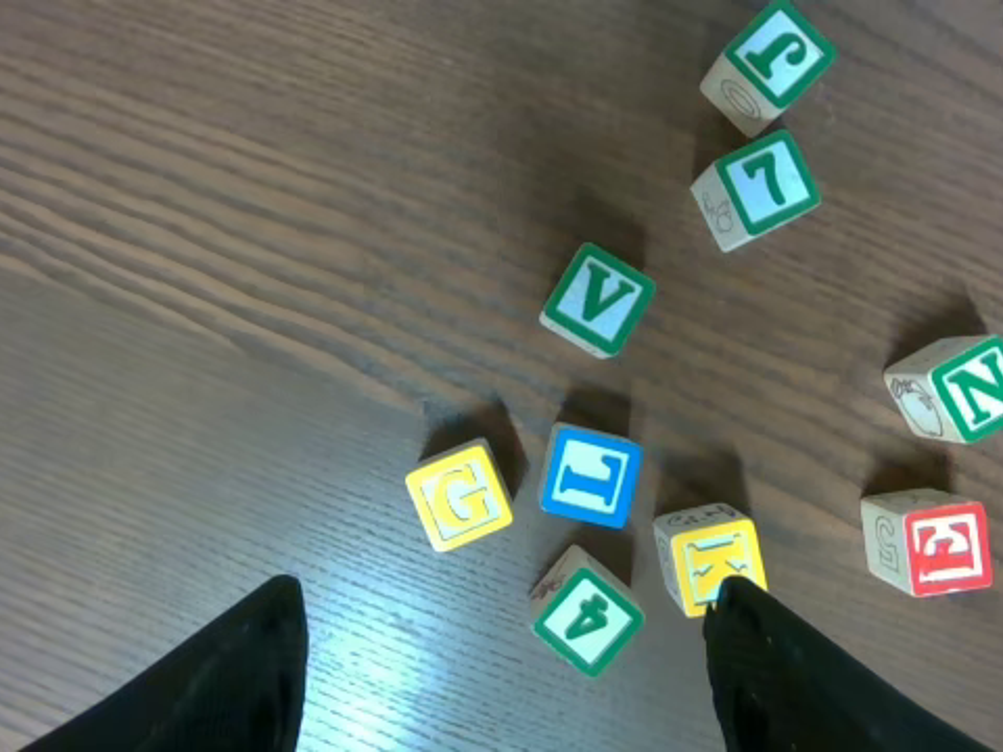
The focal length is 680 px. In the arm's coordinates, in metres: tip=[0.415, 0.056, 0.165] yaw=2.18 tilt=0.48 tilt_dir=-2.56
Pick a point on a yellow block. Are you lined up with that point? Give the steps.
Yellow block: pixel (458, 491)
Where the gripper would land: (492, 485)
Error right in the image ≈ -0.012 m
Error up in the image ≈ -0.003 m
Image right, in the arm's axes = (cos(yaw), sin(yaw)) = (cos(2.18), sin(2.18)) = (-0.572, 0.820)
Image up, in the arm's axes = (-sin(yaw), cos(yaw)) = (-0.820, -0.572)
Move = error right × image right + error up × image up = -0.012 × (-0.572, 0.820) + (-0.003) × (-0.820, -0.572) = (0.009, -0.008) m
Goal = tip + move = (0.415, 0.056) + (0.009, -0.008) = (0.424, 0.048) m
Length of the move = √(0.009² + (-0.008)²) = 0.012 m
Lined up (within 0.02 m)? 0.012 < 0.02, so yes
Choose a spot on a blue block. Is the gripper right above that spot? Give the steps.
Blue block: pixel (592, 468)
Where the gripper would land: (492, 485)
Error right in the image ≈ 0.035 m
Error up in the image ≈ 0.006 m
Image right, in the arm's axes = (cos(yaw), sin(yaw)) = (cos(2.18), sin(2.18)) = (-0.572, 0.820)
Image up, in the arm's axes = (-sin(yaw), cos(yaw)) = (-0.820, -0.572)
Move = error right × image right + error up × image up = 0.035 × (-0.572, 0.820) + 0.006 × (-0.820, -0.572) = (-0.025, 0.025) m
Goal = tip + move = (0.415, 0.056) + (-0.025, 0.025) = (0.390, 0.081) m
Length of the move = √((-0.025)² + 0.025²) = 0.035 m
Lined up (within 0.02 m)? 0.035 ≥ 0.02, so no
